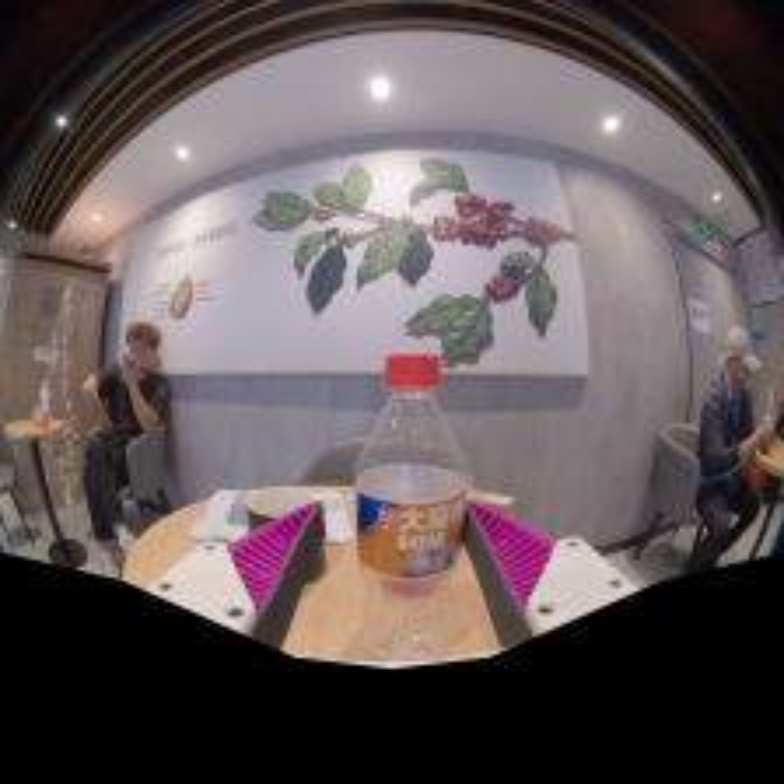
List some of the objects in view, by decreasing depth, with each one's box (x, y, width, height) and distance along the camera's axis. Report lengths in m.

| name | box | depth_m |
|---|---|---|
| gray chair | [119, 424, 53, 90] | 1.353 |
| coffee plant wall picture | [256, 158, 318, 210] | 1.335 |
| gray chair | [294, 438, 74, 48] | 1.213 |
| white paper napkin | [189, 490, 165, 52] | 0.414 |
| dark cup | [245, 486, 81, 95] | 0.301 |
| round wooden table | [122, 486, 378, 176] | 0.234 |

